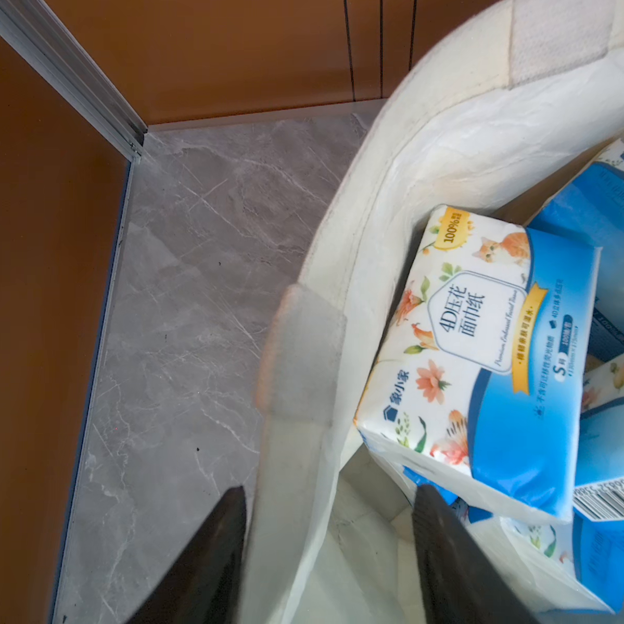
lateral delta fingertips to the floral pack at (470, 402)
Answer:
0.060 meters to the right.
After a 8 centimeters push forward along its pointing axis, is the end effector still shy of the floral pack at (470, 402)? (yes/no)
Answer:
No.
